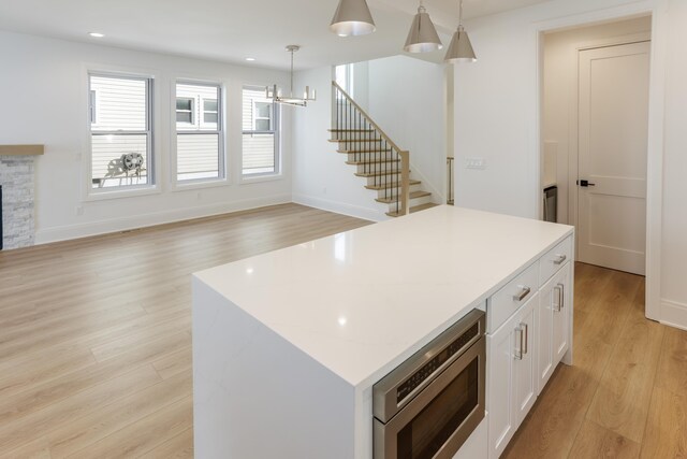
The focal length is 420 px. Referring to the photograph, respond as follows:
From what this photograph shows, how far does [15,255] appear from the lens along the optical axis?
5.06m

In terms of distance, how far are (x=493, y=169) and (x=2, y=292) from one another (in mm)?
4796

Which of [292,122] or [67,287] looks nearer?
[67,287]

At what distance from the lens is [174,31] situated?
511cm

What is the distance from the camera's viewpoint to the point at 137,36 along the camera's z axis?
17.4 feet

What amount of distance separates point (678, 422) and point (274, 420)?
214 cm

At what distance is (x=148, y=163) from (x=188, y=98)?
131 cm

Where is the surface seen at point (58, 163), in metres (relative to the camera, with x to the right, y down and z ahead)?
(-3.78, -0.87, 5.59)

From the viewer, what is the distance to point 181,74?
263 inches

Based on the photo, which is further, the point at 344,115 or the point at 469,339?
the point at 344,115

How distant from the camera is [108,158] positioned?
623cm

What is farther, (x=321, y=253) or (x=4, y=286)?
(x=4, y=286)

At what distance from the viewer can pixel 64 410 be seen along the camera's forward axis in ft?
7.14

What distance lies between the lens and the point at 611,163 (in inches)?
170

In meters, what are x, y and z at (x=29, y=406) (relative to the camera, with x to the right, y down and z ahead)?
(-1.64, 0.92, 2.20)

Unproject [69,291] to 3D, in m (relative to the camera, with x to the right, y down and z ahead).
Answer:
(-2.51, 0.57, 3.86)

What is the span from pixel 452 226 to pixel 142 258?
389 centimetres

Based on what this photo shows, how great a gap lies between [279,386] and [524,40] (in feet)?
13.0

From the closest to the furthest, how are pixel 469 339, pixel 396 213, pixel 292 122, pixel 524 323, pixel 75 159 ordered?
pixel 469 339, pixel 524 323, pixel 75 159, pixel 396 213, pixel 292 122

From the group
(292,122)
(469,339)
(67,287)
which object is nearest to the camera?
(469,339)

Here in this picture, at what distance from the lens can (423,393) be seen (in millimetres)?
1142

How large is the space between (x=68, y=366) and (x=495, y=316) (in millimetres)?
2539

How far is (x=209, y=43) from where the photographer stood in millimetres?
5734
